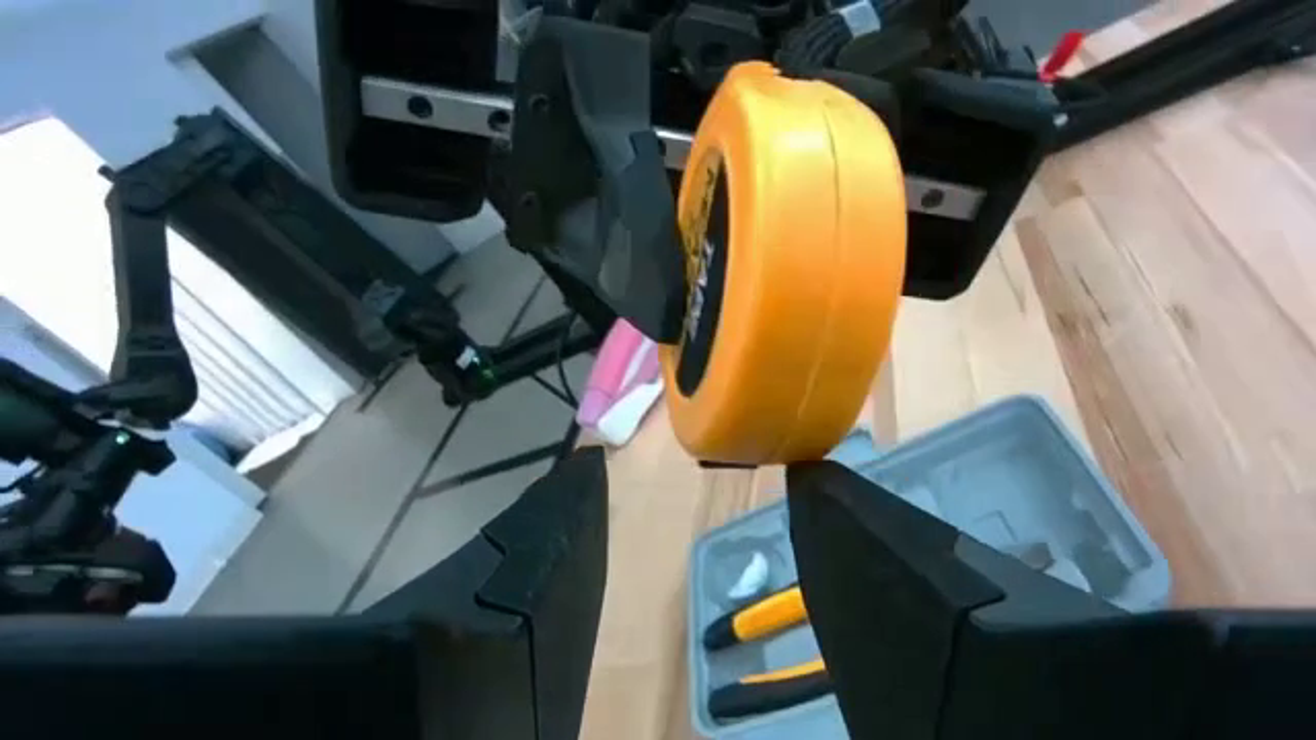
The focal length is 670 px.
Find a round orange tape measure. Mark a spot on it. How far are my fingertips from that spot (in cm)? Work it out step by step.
Where the fingertips would meet: at (720, 479), depth: about 10.9 cm
Round orange tape measure: at (792, 183), depth: about 8.5 cm
Forward = object depth - fingertip depth = 8.5 - 10.9 = -2.4 cm
Right of the fingertips: about 0.7 cm
Down from the fingertips: about -4.1 cm
Distance = sqrt(forward^2 + right^2 + down^2) = sqrt((-2.4)^2 + 0.7^2 + (-4.1)^2) = 4.8 cm
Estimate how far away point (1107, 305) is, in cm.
37.6
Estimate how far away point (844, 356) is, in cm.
8.7
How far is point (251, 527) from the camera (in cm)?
384.1
